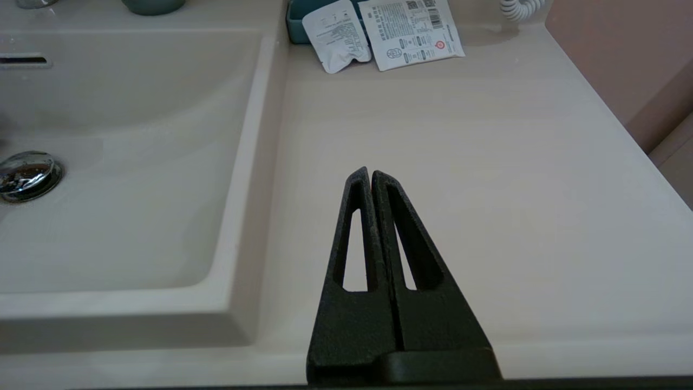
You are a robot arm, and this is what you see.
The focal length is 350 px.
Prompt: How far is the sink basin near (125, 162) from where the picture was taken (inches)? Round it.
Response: 16

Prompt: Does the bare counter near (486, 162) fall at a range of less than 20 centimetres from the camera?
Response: No

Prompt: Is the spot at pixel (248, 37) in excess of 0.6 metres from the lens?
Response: No

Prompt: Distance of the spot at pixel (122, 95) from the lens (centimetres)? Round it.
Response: 42

